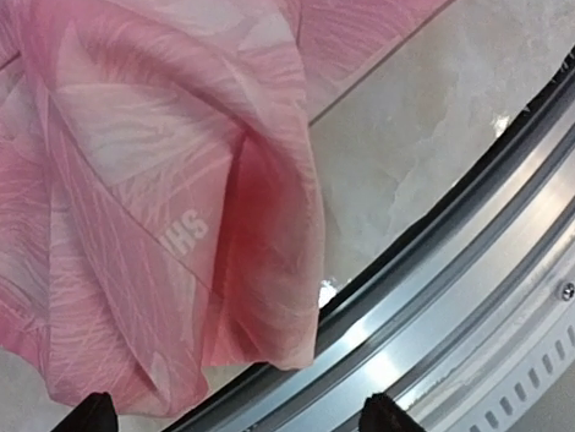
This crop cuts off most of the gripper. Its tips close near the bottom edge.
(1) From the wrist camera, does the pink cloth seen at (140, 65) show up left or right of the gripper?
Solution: left
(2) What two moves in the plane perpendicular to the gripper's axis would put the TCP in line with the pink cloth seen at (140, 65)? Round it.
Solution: 2 cm left; 8 cm up
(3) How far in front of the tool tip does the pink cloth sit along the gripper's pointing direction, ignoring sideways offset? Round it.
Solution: 4 cm
